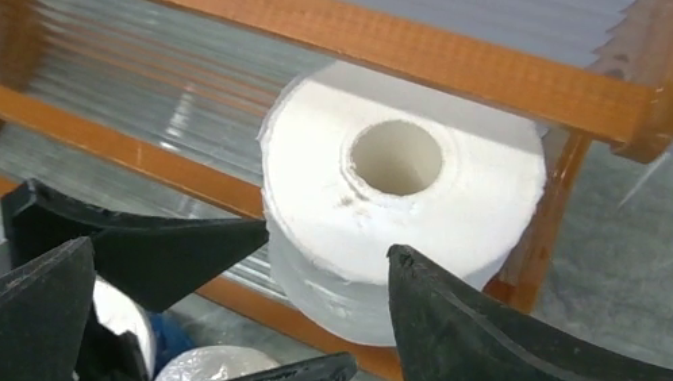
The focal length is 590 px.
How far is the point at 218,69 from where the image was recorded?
56.1 cm

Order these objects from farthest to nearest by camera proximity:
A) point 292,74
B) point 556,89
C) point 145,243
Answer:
1. point 292,74
2. point 145,243
3. point 556,89

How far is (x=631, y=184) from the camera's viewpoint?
20.02 inches

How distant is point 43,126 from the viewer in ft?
1.212

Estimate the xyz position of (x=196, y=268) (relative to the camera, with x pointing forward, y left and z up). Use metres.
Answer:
(0.293, 0.072, -0.040)

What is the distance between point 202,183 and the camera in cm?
35.1

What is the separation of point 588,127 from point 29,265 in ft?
0.585

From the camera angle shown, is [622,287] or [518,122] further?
[622,287]

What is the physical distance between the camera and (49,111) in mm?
376

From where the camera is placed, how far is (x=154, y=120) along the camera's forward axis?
54.2 cm

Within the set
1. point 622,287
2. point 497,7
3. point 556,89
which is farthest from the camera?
point 622,287

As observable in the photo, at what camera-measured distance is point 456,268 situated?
8.71 inches

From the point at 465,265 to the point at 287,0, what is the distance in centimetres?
12.1

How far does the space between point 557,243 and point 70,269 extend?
435 mm

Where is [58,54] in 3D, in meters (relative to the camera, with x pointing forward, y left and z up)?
(0.574, 0.288, 0.141)

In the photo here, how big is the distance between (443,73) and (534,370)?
157 millimetres

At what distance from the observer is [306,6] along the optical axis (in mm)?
227

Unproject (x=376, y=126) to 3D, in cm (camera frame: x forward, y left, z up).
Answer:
(24.9, -1.6, 2.7)

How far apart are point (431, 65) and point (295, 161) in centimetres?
6.5

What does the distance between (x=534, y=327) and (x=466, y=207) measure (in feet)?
0.451

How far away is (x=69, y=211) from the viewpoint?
24.8cm

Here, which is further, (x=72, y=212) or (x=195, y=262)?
(x=195, y=262)

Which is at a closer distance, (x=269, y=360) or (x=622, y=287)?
(x=269, y=360)
